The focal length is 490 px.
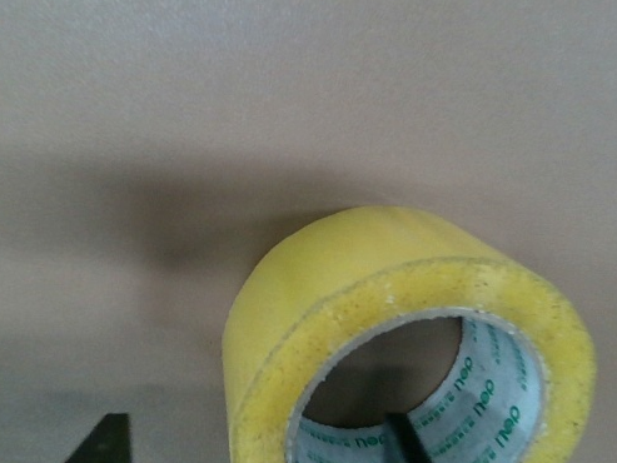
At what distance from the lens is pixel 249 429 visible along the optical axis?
12.3cm

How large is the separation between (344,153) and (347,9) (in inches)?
1.70

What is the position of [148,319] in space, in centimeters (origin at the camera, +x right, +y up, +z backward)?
(-5.5, -3.0, -16.4)

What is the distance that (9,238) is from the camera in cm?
14.5

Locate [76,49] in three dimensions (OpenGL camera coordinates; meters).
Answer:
(-0.065, 0.051, -0.134)

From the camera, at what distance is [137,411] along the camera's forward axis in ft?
0.57

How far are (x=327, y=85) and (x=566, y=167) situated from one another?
96 millimetres

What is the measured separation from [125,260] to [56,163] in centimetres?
3.7

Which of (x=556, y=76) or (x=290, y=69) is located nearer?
(x=290, y=69)

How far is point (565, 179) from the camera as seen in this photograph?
18.4 cm

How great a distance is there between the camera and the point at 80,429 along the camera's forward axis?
0.17m

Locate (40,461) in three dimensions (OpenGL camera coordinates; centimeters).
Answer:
(-9.9, -8.5, -17.2)

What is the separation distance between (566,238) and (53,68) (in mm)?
188

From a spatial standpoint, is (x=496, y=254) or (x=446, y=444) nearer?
(x=496, y=254)

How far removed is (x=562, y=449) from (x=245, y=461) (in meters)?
0.10

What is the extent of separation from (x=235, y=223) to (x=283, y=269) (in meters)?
0.03

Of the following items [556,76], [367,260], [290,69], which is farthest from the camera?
[556,76]

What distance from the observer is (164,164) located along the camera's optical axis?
149mm

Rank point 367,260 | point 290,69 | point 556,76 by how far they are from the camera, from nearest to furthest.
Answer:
point 367,260, point 290,69, point 556,76

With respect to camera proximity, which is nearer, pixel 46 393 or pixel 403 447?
pixel 403 447

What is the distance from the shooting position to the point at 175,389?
0.17 meters

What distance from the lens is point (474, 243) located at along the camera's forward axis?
14.4 cm

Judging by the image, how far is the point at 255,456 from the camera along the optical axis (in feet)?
0.41
